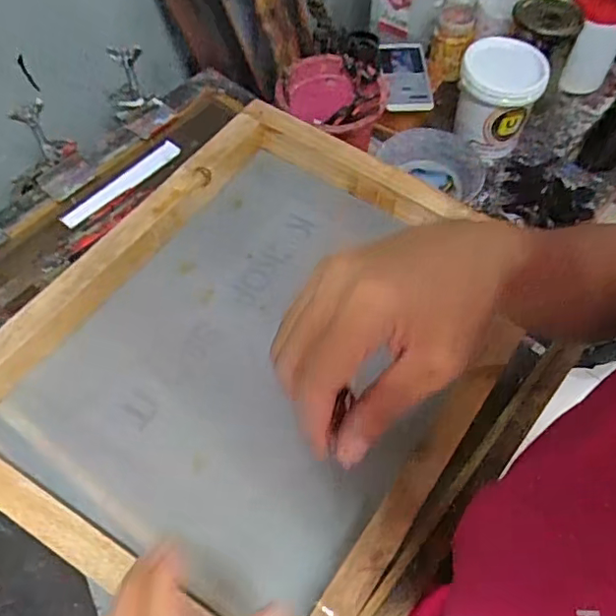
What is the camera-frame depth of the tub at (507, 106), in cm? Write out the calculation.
Opposite edges: (499, 36), (499, 158)
Actual size across the view ≈ 18.4 cm
Size in the image = 158 - 36 = 122 px
Focal length ≈ 550 px
Depth = focal length · actual size / size in the image = 550 · 18.4 / 122 = 83.0 cm
